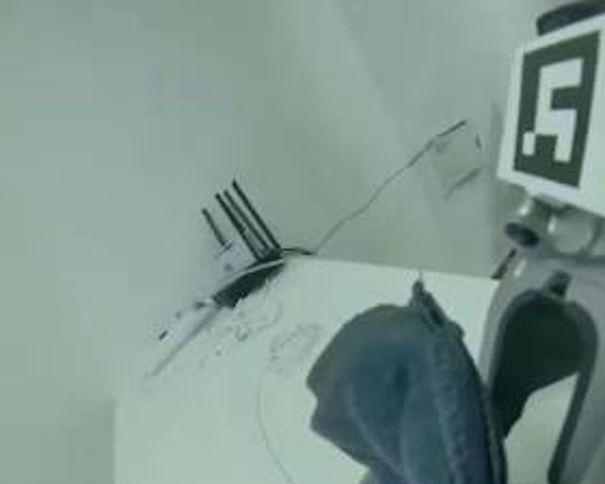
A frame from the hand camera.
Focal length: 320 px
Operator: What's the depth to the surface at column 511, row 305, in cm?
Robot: 14.2 cm
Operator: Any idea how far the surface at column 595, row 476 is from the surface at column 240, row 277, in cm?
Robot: 77.2 cm
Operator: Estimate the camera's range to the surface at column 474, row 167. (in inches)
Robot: 48.4 in
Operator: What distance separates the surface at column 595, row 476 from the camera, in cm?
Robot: 6.5 cm
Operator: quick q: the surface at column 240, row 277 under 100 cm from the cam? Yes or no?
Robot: yes
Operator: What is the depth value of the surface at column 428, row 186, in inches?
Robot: 45.3 in
